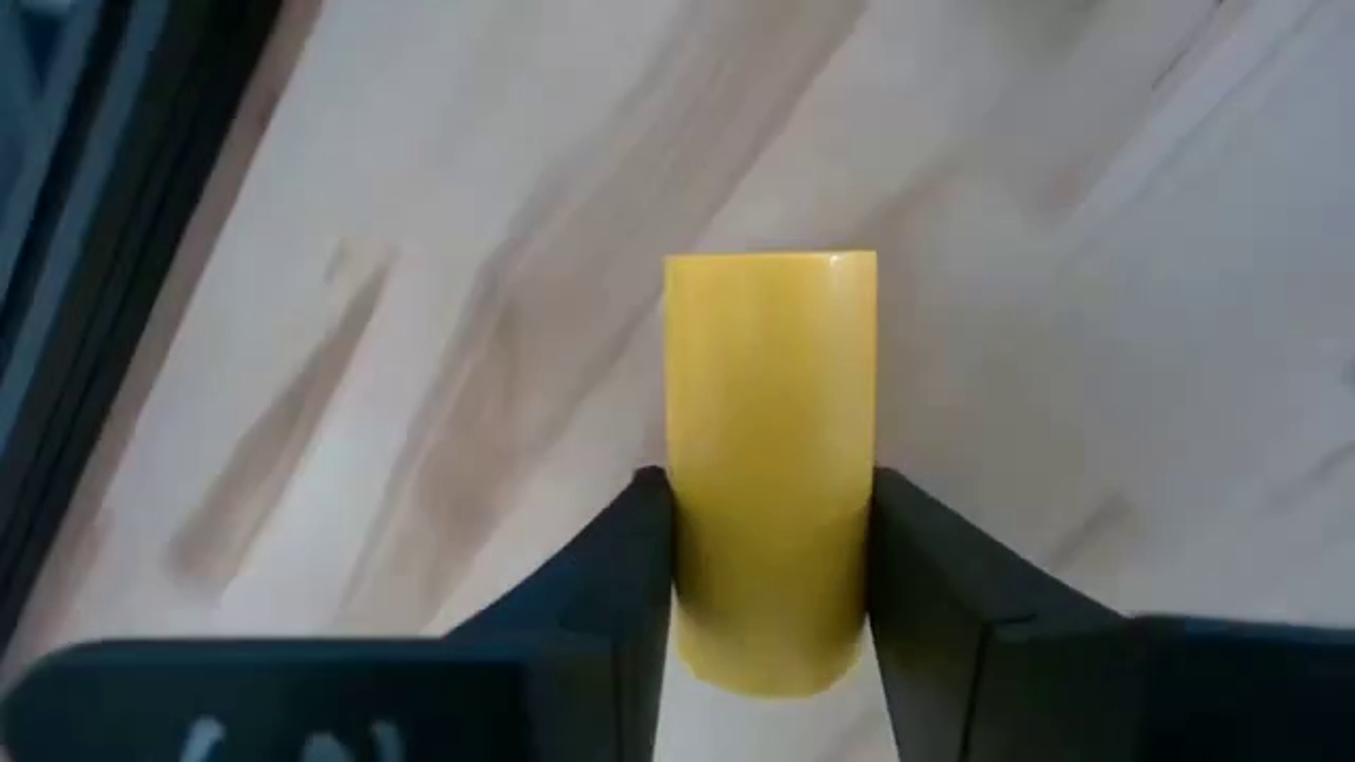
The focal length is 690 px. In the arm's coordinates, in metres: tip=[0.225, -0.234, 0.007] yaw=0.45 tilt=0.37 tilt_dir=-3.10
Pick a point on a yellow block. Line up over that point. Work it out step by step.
Yellow block: pixel (769, 314)
Where the gripper would land: (749, 503)
Offset right in the image ≈ 0.006 m
Offset up in the image ≈ 0.031 m
Image right, in the arm's axes = (cos(yaw), sin(yaw)) = (cos(0.45), sin(0.45)) = (0.900, 0.435)
Image up, in the arm's axes = (-sin(yaw), cos(yaw)) = (-0.435, 0.900)
Move = offset right · image right + offset up · image up = 0.006 · (0.900, 0.435) + 0.031 · (-0.435, 0.900) = (-0.008, 0.031) m
Goal = tip + move = (0.225, -0.234) + (-0.008, 0.031) = (0.217, -0.203) m
Length of the move = √((-0.008)² + 0.031²) = 0.032 m
Lined up to begin with (within 0.02 m)? 0.032 ≥ 0.02, so no
